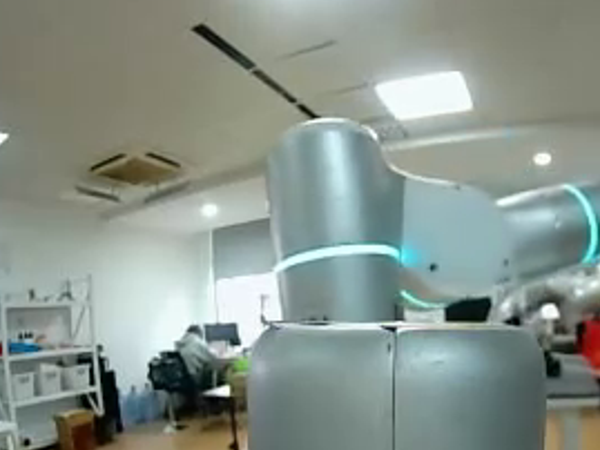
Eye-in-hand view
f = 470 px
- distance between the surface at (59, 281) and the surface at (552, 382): 4.79 meters
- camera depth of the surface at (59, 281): 4.68 meters
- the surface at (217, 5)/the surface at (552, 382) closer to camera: the surface at (552, 382)
